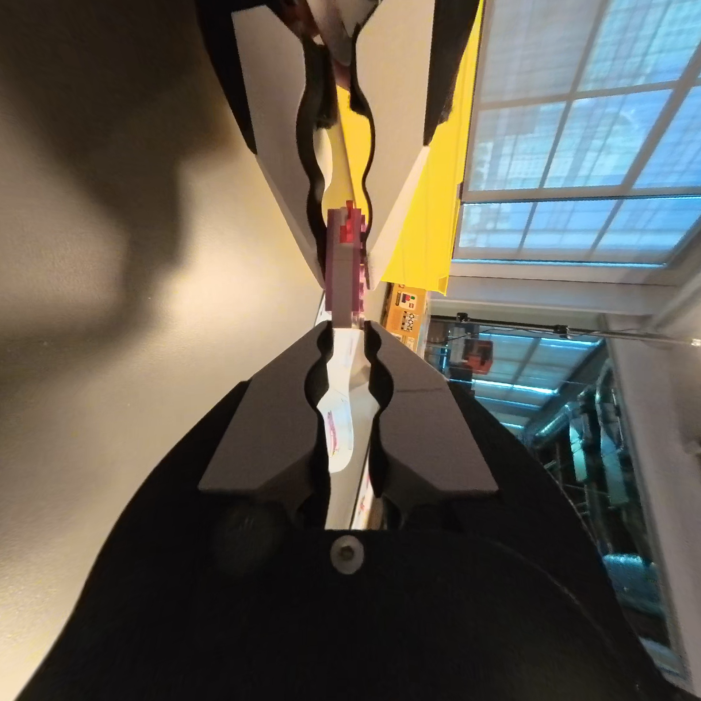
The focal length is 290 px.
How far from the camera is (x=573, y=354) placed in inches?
173.48

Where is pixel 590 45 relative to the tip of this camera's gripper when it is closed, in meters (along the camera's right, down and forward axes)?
(1.589, -2.006, 1.794)

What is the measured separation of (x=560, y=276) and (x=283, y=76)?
13.318 ft

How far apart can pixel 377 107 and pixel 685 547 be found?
3.388m

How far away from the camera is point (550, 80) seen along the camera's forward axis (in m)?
2.132

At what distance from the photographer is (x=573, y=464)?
422.8 cm

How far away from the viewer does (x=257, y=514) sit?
61 mm

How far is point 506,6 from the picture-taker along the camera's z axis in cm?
191.0

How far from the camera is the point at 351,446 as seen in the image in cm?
32.8

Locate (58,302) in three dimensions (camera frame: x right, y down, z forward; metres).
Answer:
(-0.088, -0.014, 0.088)

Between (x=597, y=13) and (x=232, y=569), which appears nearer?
(x=232, y=569)

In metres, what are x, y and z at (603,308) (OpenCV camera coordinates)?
(2.623, -0.437, 3.051)

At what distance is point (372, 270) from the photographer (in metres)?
0.139

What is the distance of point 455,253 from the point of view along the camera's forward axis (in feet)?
11.561

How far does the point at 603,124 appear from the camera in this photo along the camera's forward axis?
2250mm

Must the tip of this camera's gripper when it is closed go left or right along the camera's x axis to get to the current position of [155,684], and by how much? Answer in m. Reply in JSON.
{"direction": "left", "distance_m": 0.025}

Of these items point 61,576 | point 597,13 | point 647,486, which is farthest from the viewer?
point 647,486

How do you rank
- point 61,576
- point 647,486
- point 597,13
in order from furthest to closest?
point 647,486 → point 597,13 → point 61,576

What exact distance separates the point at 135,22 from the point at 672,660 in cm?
349.9

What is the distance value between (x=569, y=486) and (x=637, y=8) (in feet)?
15.931

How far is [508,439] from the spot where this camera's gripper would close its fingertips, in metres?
0.095

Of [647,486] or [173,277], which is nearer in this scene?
[173,277]

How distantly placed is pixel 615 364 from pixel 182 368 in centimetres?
384.6

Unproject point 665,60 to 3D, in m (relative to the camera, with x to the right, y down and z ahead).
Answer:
(2.049, -1.883, 1.912)

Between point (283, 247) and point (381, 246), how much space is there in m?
0.092

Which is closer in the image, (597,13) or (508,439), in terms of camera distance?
(508,439)

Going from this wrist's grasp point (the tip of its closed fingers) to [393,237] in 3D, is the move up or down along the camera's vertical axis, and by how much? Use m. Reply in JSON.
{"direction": "up", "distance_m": 0.037}
